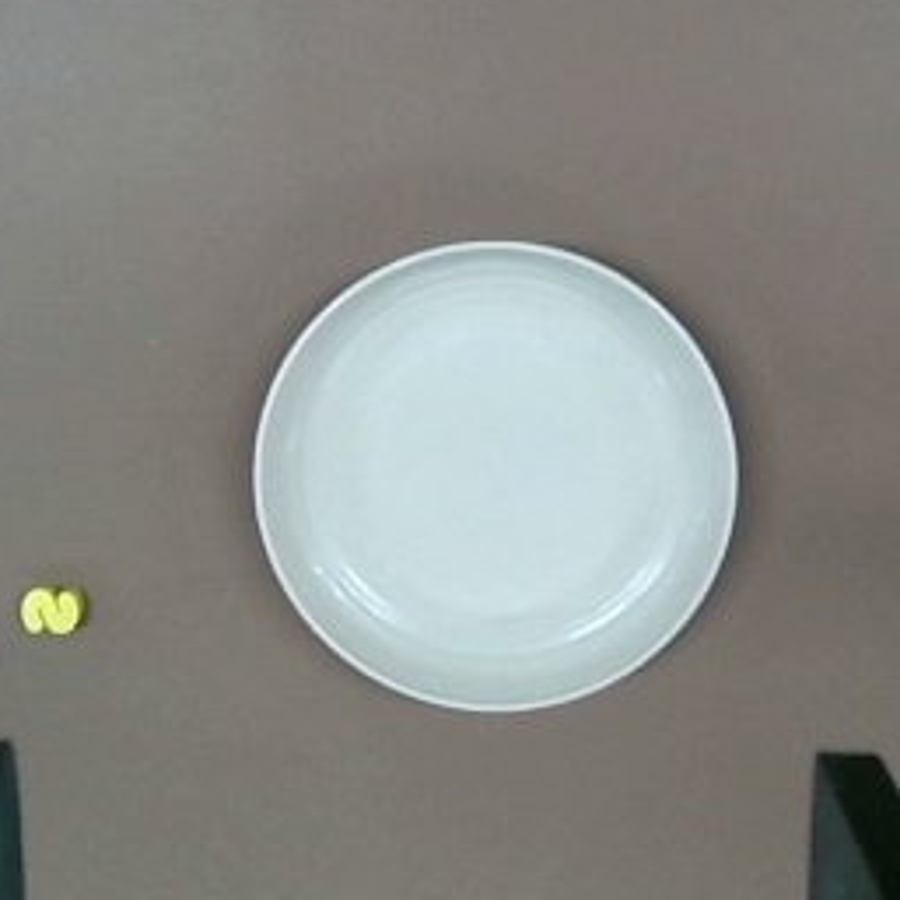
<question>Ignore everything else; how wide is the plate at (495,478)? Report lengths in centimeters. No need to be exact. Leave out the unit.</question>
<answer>20</answer>
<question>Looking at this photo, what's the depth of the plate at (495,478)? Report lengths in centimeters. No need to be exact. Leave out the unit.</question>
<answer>58</answer>
